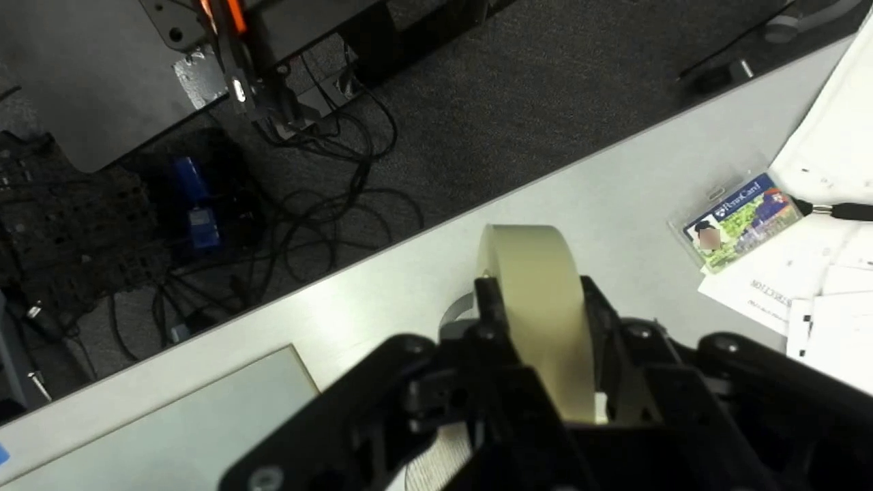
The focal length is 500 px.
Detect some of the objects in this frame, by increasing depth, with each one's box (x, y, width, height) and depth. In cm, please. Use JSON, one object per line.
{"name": "white paper", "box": [771, 20, 102, 184], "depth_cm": 46.3}
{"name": "ID card", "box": [683, 174, 120, 99], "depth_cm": 46.4}
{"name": "white paper", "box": [821, 265, 52, 30], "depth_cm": 48.4}
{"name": "white paper", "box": [698, 214, 161, 122], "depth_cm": 48.8}
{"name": "white paper", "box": [786, 299, 27, 62], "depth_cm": 49.4}
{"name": "white paper", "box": [804, 293, 69, 101], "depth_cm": 49.6}

